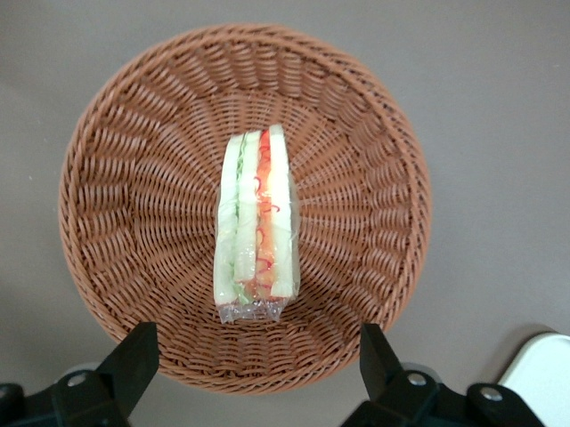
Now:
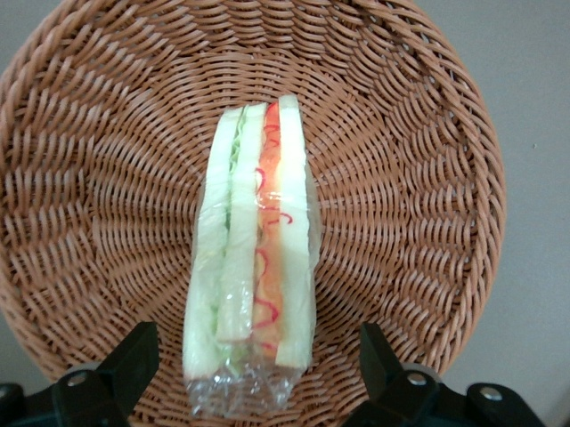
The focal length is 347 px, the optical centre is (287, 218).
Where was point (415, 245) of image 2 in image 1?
[375, 229]
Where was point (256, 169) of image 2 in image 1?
[255, 177]
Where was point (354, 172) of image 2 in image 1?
[327, 177]
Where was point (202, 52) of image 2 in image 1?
[213, 95]
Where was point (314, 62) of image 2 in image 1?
[294, 99]
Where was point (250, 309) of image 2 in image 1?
[254, 263]
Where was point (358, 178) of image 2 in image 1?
[330, 181]
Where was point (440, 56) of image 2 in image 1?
[378, 95]
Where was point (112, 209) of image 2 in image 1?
[149, 212]
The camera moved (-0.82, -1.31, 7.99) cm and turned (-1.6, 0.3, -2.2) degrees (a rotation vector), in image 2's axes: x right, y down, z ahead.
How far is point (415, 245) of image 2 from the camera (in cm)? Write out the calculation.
In image 1: (375, 229)
Lens distortion: small
Without the rotation = (375, 229) rotated by (1.6, -0.3, 2.2) degrees = (373, 223)
Disparity in x = 373 - 415 = -42 px
Pixels from centre = 373 - 287 = 86 px
Depth = (focal length * move right - pixels from centre * move ahead) / disparity = (347 * (-0.82) - 86 * 7.99) / (-42) = (-284.54 - 687.14) / (-42) = -971.68 / (-42) = 23.1 cm
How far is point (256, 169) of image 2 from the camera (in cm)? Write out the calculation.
In image 1: (255, 177)
Lens distortion: small
Without the rotation = (255, 177) rotated by (1.6, -0.3, 2.2) degrees = (255, 166)
Disparity in y = 166 - 169 = -3 px, too small to triangulate
Depth ≈ 15.5 cm
